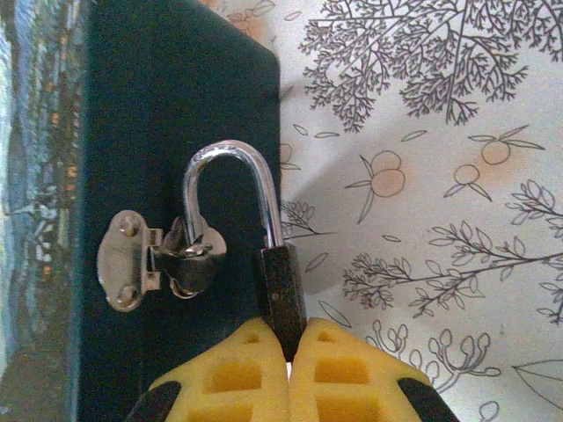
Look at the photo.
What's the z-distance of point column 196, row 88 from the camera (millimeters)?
102 mm
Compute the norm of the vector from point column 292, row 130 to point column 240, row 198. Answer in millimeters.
36 mm
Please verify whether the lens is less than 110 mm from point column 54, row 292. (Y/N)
Y
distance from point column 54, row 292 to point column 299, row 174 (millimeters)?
85 mm
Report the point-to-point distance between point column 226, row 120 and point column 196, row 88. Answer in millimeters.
14 mm
